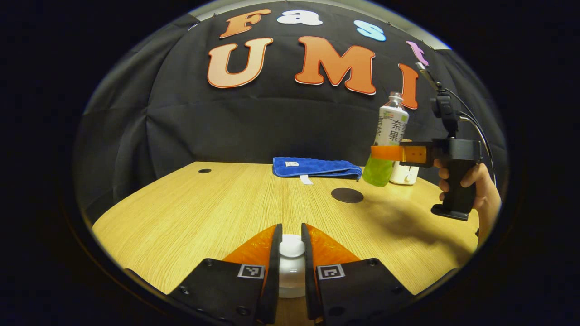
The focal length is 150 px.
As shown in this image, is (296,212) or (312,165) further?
(312,165)

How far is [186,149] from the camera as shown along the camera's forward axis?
587 mm

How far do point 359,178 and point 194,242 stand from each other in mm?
545

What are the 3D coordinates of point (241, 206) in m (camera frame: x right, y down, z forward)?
(-0.113, 0.107, 0.309)

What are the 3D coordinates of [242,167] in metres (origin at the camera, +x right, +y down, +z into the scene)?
(-0.206, 0.009, 0.602)

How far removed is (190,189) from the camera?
351mm

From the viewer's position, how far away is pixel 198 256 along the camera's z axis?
140 mm

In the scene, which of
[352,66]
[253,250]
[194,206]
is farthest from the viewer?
[352,66]

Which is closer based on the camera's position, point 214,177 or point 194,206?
point 194,206

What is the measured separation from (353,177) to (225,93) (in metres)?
0.658

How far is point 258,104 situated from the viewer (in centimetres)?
53.9

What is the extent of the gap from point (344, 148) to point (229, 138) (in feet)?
1.710

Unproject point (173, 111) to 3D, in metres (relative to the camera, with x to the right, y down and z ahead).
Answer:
(-0.560, -0.296, 0.479)

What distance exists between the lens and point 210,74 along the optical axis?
1.509ft

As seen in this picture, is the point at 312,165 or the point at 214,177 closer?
the point at 214,177

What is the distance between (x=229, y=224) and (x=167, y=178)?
374 millimetres

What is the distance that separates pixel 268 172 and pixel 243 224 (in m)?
0.335

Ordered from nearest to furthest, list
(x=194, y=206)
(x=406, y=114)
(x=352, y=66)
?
1. (x=406, y=114)
2. (x=194, y=206)
3. (x=352, y=66)

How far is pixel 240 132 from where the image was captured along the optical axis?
1.924 feet

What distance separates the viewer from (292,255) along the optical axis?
0.295ft

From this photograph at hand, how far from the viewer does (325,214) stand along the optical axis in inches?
11.47

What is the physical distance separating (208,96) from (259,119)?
0.921 feet

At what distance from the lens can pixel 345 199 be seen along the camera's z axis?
13.96 inches
